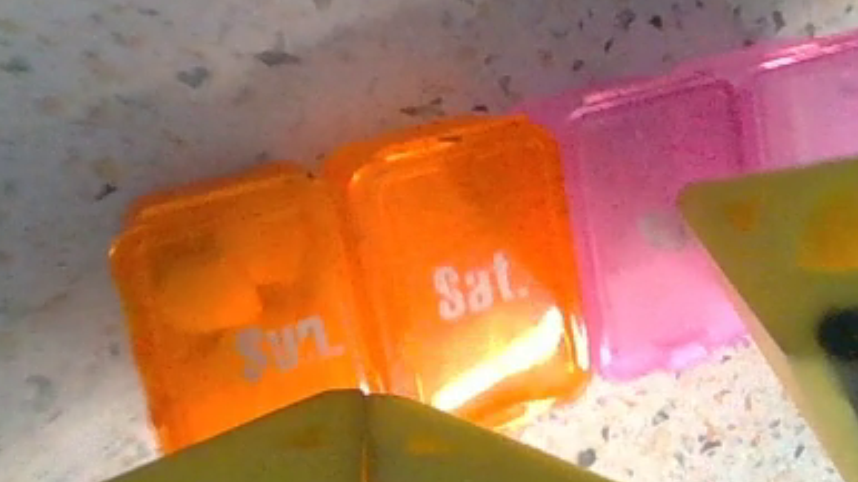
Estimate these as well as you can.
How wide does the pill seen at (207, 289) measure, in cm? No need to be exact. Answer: 1 centimetre
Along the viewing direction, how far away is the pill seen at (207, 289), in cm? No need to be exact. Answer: 10 centimetres
